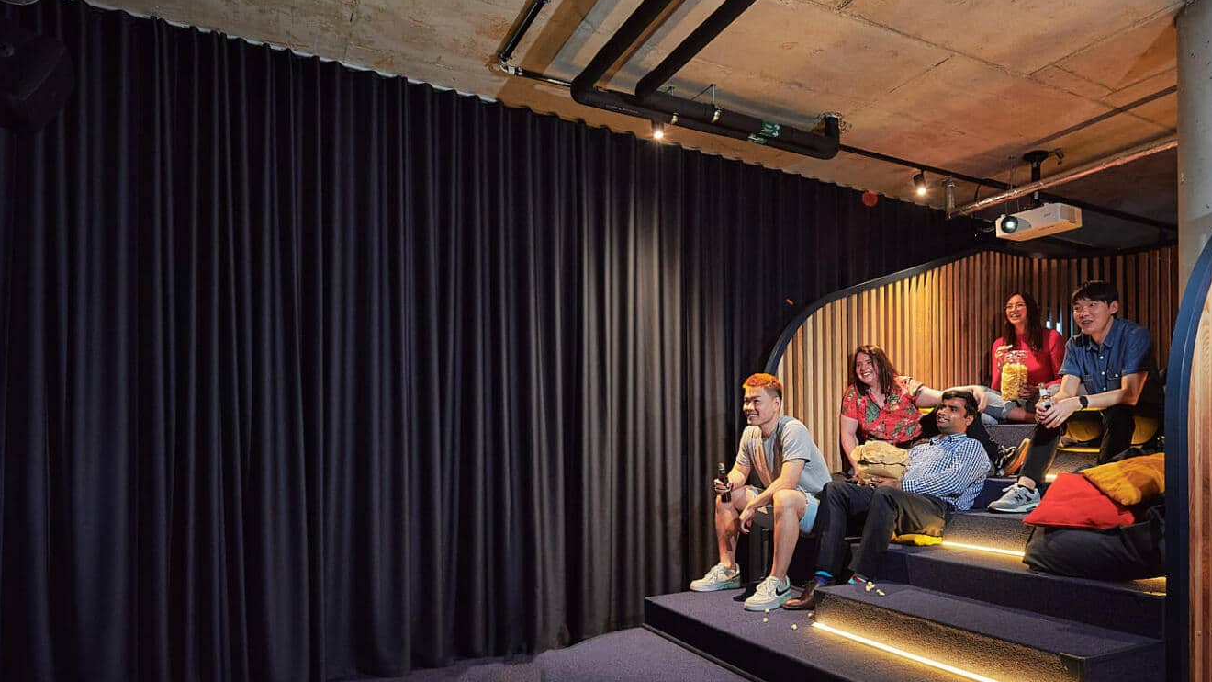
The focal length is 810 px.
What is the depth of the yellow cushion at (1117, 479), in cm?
310.9
